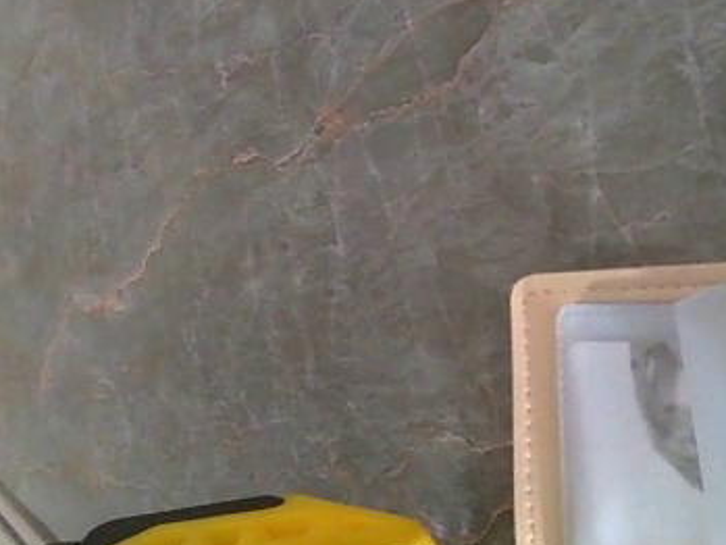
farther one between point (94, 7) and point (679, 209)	point (94, 7)
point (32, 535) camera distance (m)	0.415
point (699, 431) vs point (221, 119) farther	point (221, 119)
